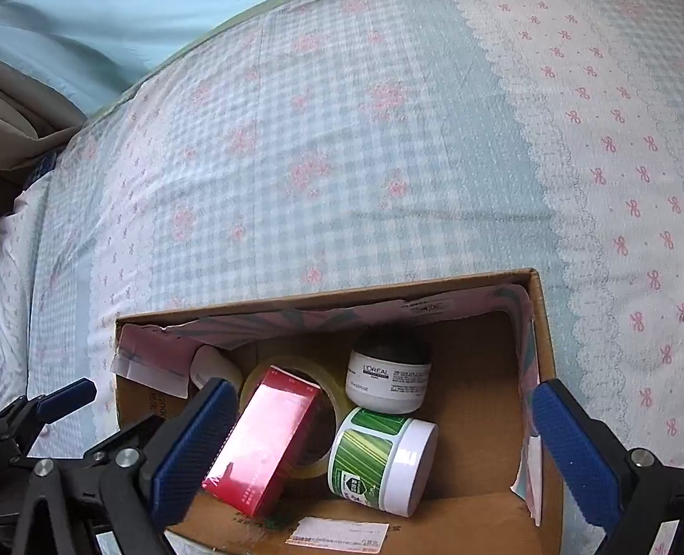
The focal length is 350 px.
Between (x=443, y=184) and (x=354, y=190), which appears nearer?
(x=443, y=184)

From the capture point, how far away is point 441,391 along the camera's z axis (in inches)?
9.28

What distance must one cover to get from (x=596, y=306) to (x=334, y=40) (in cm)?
40.0

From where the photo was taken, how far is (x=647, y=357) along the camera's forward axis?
0.594ft

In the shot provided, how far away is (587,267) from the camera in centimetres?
21.4

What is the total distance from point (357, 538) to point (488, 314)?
0.595 ft

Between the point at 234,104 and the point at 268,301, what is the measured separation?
1.057 ft

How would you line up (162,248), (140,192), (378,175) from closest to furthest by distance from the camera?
(378,175)
(162,248)
(140,192)

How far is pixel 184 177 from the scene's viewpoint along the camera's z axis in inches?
15.49

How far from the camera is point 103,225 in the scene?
18.29 inches

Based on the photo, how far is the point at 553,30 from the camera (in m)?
0.253

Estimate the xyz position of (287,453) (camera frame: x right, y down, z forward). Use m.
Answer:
(-0.038, 0.114, 0.205)

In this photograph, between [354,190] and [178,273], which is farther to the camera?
[178,273]

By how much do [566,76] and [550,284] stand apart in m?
0.210

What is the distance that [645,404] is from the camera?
6.85 inches

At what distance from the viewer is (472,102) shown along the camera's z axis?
27.3 cm

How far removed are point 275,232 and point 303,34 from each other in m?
0.286

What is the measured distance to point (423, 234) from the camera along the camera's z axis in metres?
0.267

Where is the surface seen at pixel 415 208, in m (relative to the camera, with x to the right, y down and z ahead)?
(0.058, -0.056, 0.271)

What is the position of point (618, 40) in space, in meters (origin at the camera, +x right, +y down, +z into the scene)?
(0.292, -0.269, 0.220)

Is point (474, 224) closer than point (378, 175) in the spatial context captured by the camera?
Yes

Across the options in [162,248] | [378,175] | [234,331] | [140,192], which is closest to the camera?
[234,331]
